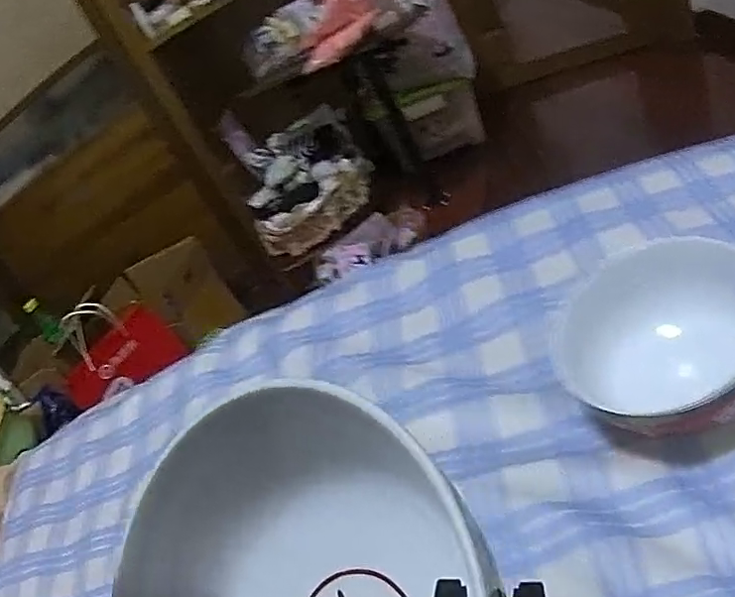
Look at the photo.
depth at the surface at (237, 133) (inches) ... 60.5
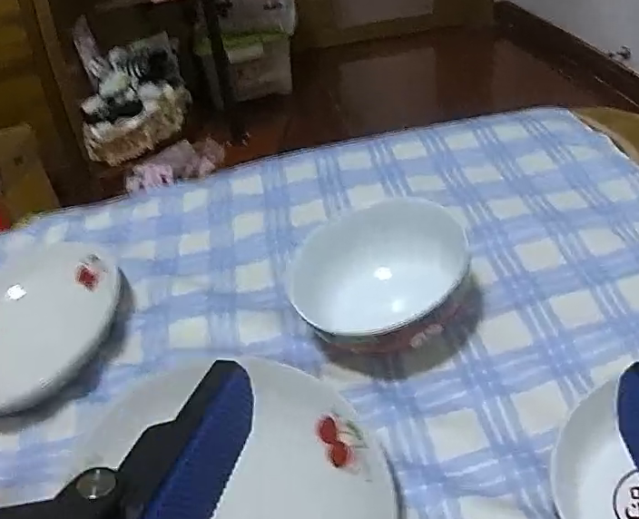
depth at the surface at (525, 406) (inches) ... 11.3
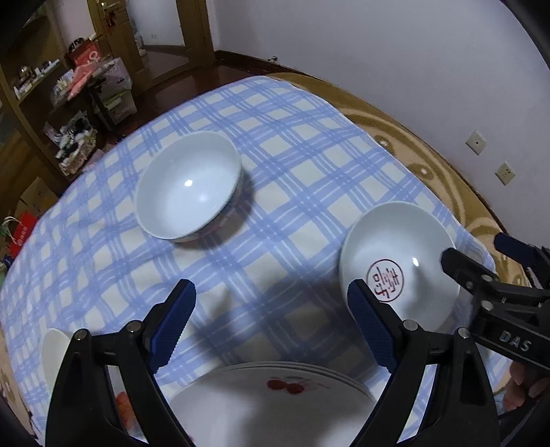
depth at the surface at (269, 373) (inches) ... 4.8
